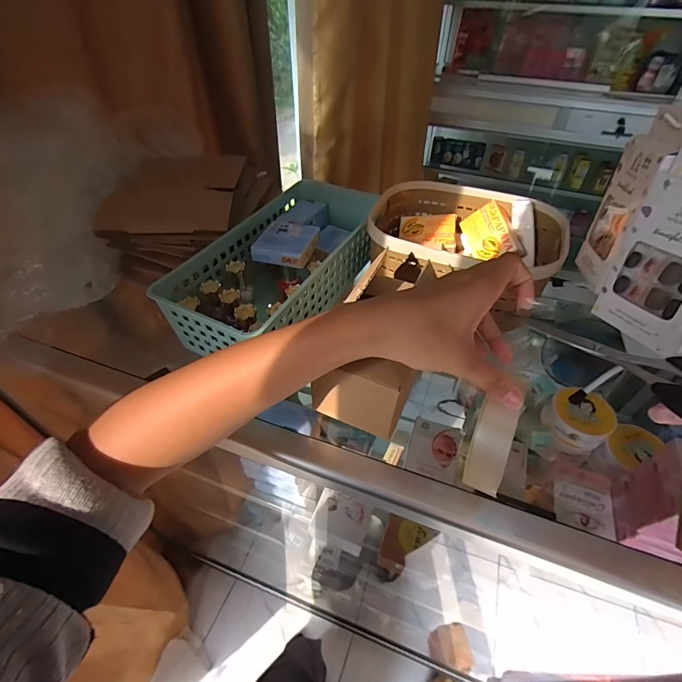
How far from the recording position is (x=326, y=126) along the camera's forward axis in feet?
3.140

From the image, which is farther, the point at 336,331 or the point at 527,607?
the point at 527,607

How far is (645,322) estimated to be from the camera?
0.967 ft

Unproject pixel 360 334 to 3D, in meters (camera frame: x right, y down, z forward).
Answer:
(0.012, -0.004, 0.222)

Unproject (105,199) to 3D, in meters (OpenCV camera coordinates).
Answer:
(-0.295, -0.177, 0.463)

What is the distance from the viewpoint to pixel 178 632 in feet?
3.406

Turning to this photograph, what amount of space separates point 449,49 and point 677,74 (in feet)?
2.729

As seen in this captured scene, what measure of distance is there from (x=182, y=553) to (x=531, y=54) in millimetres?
2157

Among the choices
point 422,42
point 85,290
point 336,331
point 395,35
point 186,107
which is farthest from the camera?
point 422,42

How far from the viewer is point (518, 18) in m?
1.416

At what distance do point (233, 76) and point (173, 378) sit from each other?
1.855ft

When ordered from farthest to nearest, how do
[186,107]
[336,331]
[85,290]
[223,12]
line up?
[186,107], [223,12], [85,290], [336,331]

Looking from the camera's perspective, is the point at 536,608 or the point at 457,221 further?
the point at 536,608

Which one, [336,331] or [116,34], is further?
[116,34]

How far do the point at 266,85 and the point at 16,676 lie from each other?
0.779 metres

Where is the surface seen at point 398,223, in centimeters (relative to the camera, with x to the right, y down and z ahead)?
(8.0, -16.4, 51.3)

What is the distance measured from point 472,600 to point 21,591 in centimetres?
127.4

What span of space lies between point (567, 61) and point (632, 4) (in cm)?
21.1

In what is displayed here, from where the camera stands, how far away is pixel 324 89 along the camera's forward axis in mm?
892

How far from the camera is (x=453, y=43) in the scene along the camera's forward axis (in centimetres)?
157.9

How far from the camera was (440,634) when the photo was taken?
1.033 meters

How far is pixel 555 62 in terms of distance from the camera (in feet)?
4.525

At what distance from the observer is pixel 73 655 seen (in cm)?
19.8
